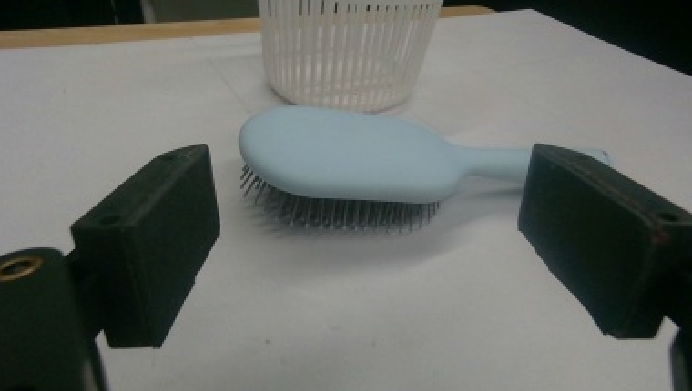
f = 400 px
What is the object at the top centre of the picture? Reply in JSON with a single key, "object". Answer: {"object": "white slatted basket"}
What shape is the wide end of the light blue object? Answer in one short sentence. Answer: It is a rounded oval.
How much more distant from the viewpoint is the hairbrush at (365, 160) than the spot at (197, 302) in centimeters? Digits only. Answer: 2.6
How far does the camera sit from the basket at (352, 33) in centimeters? Digits only. Answer: 25.7
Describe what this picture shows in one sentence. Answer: A light blue hairbrush lies bristles down on a white surface between two dark gripper jaws, with a white slatted basket behind it.
